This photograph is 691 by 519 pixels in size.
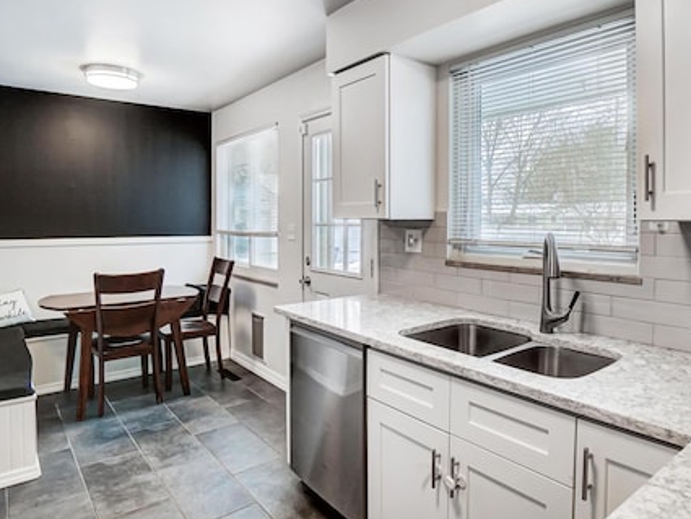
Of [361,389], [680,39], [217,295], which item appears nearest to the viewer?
[680,39]

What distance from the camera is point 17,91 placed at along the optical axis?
448cm

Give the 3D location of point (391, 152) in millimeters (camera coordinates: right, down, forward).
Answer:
(227, -518, 2371)

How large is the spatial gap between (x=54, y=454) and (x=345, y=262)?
2.01 metres

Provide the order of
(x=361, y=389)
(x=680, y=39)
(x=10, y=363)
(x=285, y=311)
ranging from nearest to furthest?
(x=680, y=39)
(x=361, y=389)
(x=285, y=311)
(x=10, y=363)

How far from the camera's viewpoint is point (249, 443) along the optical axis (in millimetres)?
3189

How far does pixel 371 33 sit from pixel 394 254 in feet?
3.86

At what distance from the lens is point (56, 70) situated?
12.9 feet

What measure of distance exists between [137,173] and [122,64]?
144 centimetres

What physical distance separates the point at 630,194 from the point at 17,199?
15.4 feet

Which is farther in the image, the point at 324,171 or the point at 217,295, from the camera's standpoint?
the point at 217,295

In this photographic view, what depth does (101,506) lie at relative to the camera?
2615 mm

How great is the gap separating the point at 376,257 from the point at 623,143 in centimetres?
156

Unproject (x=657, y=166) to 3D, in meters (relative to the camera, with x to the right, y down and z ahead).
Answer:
(0.91, -0.27, 1.33)

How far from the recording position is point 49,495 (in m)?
2.76

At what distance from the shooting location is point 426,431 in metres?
1.71

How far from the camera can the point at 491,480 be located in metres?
1.47

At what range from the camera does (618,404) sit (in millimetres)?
1156

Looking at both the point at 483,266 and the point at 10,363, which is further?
the point at 10,363

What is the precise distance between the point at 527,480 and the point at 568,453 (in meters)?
0.17

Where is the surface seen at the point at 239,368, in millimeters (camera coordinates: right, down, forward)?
(-922, 977, 4751)

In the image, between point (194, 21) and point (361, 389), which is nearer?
point (361, 389)

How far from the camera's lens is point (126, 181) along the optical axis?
16.2ft
